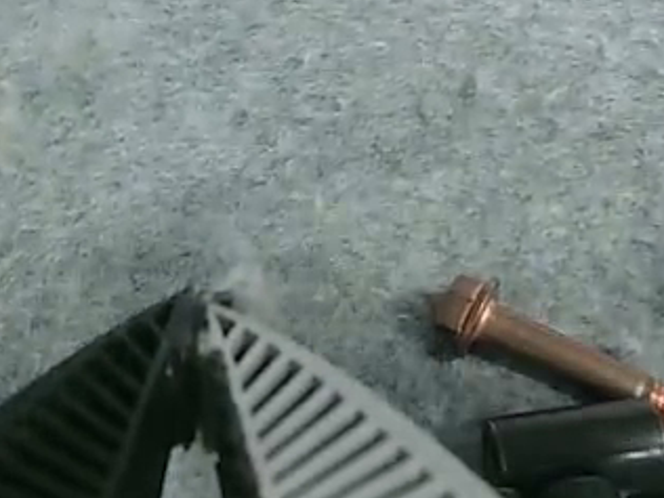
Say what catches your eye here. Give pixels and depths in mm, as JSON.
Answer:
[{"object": "bolt", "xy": [583, 362], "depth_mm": 215}, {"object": "sleeve", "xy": [581, 442], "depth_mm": 197}]

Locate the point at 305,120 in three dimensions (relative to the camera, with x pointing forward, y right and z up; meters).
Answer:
(0.278, -0.008, 0.038)

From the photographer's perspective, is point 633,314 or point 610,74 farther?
point 610,74

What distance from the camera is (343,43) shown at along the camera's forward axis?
30.0 cm

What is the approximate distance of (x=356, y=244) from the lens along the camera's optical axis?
0.248 m

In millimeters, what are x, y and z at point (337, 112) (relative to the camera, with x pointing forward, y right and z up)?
(280, 2, 41)

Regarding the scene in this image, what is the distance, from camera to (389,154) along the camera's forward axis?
0.268 meters

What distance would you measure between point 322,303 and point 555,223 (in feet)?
0.212

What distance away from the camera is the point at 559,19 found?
30.4 centimetres

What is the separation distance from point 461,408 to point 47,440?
5.25 inches

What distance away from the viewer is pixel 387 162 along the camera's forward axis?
266 mm

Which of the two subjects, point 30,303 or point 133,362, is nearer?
point 133,362

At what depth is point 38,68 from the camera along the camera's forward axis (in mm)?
297

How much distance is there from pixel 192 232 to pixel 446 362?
75mm

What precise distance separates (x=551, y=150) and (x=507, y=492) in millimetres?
108

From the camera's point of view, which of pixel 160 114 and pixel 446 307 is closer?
pixel 446 307

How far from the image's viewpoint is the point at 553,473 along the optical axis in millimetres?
195

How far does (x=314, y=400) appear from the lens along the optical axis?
0.356 ft
